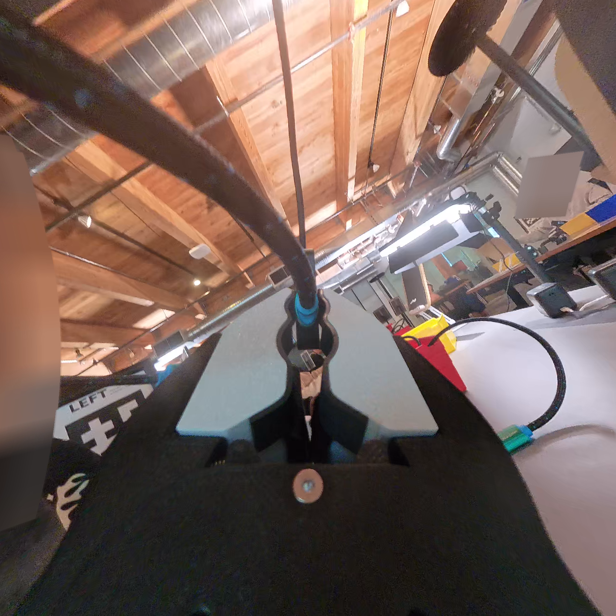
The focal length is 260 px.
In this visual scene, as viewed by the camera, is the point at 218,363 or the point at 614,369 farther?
the point at 614,369

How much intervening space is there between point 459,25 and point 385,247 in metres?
1.26

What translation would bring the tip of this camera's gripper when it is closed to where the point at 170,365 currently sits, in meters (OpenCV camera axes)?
(-0.417, 0.182, 0.641)

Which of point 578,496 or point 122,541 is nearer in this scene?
point 122,541

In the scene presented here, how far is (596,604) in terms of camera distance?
12.8 cm

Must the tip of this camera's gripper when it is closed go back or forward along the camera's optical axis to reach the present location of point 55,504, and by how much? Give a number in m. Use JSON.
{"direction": "forward", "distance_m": 0.141}

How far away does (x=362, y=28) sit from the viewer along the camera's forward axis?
86.15 inches

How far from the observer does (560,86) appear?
1.223ft

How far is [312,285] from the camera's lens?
9.9 centimetres

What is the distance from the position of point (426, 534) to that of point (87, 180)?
3.39 meters

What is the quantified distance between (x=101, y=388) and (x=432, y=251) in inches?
40.44

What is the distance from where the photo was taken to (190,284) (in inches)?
195.68

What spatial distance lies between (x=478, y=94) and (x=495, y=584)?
179.76 inches

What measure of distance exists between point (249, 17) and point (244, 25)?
0.04 metres

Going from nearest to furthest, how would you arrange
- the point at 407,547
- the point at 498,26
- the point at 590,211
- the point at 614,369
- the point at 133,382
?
the point at 407,547 < the point at 614,369 < the point at 133,382 < the point at 590,211 < the point at 498,26

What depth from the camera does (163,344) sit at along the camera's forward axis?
16.292 feet

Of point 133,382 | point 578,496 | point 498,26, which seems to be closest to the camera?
point 578,496

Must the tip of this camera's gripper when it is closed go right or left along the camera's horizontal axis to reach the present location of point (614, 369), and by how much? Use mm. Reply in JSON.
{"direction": "right", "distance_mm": 335}

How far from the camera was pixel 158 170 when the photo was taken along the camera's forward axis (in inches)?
107.95

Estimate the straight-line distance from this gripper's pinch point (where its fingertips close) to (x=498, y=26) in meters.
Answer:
4.10

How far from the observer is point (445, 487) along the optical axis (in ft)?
0.17

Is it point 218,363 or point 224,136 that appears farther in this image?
point 224,136

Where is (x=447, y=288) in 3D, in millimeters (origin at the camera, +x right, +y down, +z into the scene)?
(2325, -318, 4300)

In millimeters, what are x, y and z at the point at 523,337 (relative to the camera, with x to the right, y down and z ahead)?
(437, 61, 524)

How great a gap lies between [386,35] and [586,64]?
359.7cm

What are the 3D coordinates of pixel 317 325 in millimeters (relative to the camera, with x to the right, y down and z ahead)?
(4, 9, 125)

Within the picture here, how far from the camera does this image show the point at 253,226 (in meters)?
0.06
